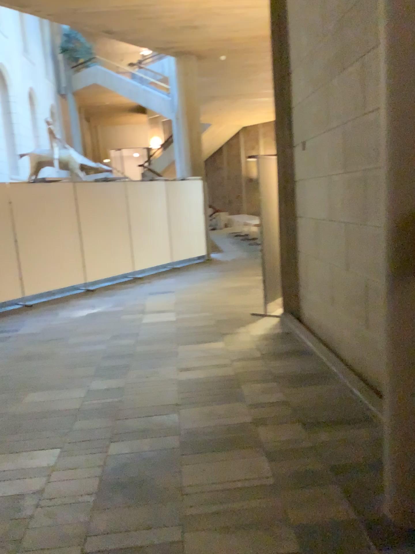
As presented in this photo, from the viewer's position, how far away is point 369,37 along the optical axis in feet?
9.88

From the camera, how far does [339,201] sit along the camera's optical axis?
3814 millimetres

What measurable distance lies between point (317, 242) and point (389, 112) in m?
2.78

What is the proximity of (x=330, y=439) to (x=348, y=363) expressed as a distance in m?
1.19

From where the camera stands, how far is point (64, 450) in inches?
113

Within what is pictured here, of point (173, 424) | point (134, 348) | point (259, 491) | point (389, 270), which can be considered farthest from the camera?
point (134, 348)

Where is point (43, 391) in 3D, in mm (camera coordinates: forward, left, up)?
(3793, 1358, -1003)

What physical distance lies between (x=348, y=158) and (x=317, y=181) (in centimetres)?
78

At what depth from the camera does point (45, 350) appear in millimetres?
4840

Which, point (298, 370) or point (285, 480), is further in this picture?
point (298, 370)

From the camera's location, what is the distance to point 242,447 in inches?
109

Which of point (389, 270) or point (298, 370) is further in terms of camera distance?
point (298, 370)

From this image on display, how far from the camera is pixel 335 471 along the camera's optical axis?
245cm

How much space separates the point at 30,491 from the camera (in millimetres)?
2492

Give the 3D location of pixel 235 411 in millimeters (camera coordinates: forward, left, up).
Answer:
(3229, -206, -992)

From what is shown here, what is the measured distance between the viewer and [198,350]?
14.8 ft

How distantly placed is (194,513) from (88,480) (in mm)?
678

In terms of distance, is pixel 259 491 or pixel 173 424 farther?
pixel 173 424

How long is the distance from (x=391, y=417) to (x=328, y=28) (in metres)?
3.13

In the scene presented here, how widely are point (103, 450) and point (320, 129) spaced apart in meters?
3.19

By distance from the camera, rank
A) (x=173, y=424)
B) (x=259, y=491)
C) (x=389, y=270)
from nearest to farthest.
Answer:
(x=389, y=270)
(x=259, y=491)
(x=173, y=424)

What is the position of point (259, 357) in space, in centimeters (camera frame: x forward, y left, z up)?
(425, -49, -80)

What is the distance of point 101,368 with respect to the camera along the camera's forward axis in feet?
13.9
